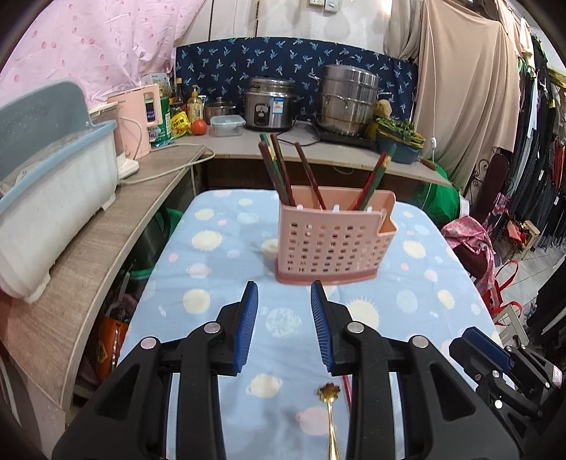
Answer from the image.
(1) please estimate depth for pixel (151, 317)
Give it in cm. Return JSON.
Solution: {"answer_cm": 26.9}
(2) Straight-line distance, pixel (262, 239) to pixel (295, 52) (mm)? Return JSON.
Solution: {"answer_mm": 1086}
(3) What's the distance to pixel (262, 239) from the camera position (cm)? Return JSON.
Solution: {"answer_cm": 43.2}
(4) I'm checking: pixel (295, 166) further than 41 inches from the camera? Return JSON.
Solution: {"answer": false}
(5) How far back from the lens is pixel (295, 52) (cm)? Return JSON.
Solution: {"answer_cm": 89.3}
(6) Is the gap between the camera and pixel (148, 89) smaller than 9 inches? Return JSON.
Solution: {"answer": false}
